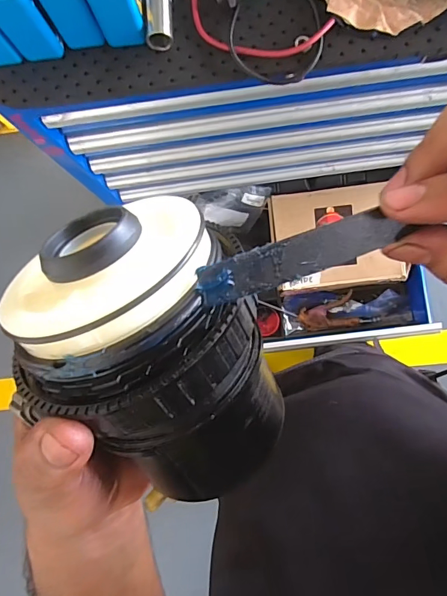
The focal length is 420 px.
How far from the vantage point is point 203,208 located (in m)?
0.918

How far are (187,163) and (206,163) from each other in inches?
1.32

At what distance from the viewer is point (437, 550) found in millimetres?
219

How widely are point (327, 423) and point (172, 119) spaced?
1.502ft

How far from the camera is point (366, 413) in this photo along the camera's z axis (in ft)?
1.149

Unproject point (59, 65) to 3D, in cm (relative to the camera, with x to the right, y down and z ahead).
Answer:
(-18.0, -25.6, 45.7)

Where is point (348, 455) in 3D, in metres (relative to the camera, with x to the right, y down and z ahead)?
(0.095, 0.119, 0.317)

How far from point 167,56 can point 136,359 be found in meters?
0.424

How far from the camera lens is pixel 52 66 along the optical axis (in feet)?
1.500

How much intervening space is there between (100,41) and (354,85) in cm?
29.6

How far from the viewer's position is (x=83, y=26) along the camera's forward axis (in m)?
0.427

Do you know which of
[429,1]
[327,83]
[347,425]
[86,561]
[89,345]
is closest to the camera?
[89,345]

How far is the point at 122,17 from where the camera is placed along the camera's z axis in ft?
1.334

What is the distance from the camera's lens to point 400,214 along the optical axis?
0.470ft

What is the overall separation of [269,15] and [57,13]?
21.9cm

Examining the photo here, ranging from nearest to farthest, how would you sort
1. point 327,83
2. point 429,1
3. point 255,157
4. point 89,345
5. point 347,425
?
point 89,345 → point 347,425 → point 429,1 → point 327,83 → point 255,157

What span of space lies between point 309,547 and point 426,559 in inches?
2.62

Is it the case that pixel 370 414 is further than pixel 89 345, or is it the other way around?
pixel 370 414

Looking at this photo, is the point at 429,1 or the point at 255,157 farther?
the point at 255,157

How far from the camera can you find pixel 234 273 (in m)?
0.137

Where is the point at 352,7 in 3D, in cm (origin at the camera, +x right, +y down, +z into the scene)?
(13.3, -30.0, 42.4)

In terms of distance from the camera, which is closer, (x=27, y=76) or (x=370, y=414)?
(x=370, y=414)

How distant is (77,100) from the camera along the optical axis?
0.453 m
